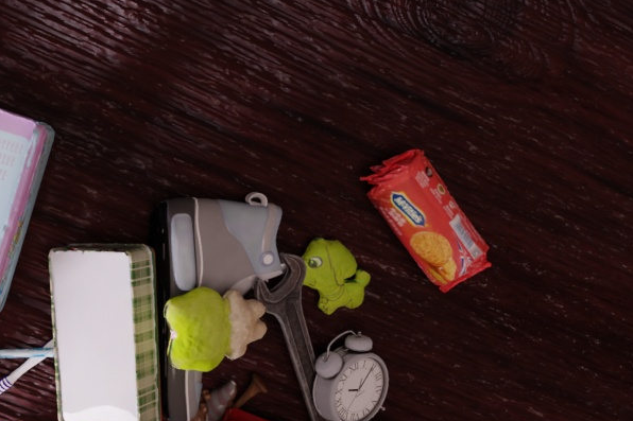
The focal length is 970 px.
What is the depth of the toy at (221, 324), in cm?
101.9
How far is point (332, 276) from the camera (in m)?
1.101
